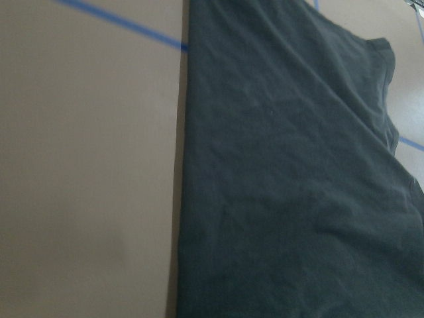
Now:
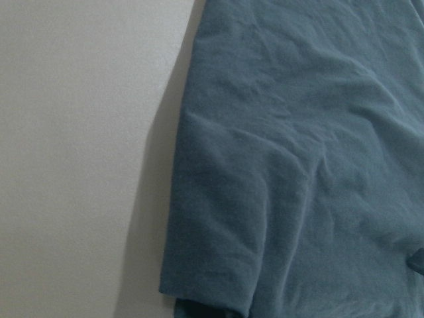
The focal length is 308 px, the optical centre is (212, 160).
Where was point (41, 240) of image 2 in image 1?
out of view
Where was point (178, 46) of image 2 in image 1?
[169, 260]
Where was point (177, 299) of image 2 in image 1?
out of view
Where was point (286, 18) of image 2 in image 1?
[247, 181]
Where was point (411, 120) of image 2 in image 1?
[369, 214]
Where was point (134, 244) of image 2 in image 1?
out of view
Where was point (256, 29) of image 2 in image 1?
[225, 208]
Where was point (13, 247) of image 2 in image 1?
out of view
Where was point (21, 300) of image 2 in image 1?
out of view
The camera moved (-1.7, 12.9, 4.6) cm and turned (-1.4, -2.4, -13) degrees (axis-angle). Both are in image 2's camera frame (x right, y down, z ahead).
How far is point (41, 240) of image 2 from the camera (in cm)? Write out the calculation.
In image 1: out of view, so can't triangulate
Depth ≈ 13.4 cm
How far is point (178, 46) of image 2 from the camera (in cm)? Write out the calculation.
In image 1: (169, 260)
Lens distortion: small
Without the rotation = (169, 260) rotated by (1.4, 2.4, 13) degrees = (162, 241)
Parallax in y = 241 − 46 = 195 px
Pixels from centre = 241 − 160 = 81 px
Depth = (focal length × move down − pixels from centre × move ahead) / parallax = (308 × 12.9 − 81 × 4.6) / 195 = (3973.2 − 372.6) / 195 = 3600.6 / 195 = 18.5 cm
